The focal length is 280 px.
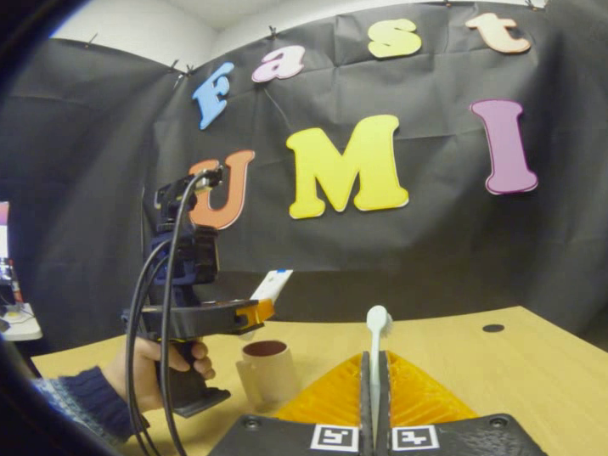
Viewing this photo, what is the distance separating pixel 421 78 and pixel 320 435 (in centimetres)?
94.6

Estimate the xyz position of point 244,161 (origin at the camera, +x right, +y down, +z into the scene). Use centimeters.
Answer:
(-22.4, -26.3, 94.0)

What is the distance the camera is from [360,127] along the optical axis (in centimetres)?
74.8

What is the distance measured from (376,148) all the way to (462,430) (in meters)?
0.76

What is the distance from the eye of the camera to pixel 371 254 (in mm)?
716

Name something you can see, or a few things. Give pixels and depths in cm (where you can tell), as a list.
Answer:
- cup (267,371): 34.6 cm
- toothbrush (376,344)

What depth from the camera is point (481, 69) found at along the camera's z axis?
0.59 metres

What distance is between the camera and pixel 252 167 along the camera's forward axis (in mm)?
918

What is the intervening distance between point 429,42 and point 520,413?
116.8cm

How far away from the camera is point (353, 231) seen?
2.427 ft

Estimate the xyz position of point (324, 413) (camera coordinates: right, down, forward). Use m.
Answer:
(0.002, 0.079, 0.081)

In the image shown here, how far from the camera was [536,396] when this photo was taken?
20.6 centimetres

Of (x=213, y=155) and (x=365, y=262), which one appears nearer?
(x=365, y=262)

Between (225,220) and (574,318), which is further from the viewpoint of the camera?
(225,220)

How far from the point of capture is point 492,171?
0.56m

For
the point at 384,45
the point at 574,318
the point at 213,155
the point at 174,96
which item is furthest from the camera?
the point at 174,96

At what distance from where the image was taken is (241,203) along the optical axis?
92.0cm

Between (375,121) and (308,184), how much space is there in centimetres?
29.2
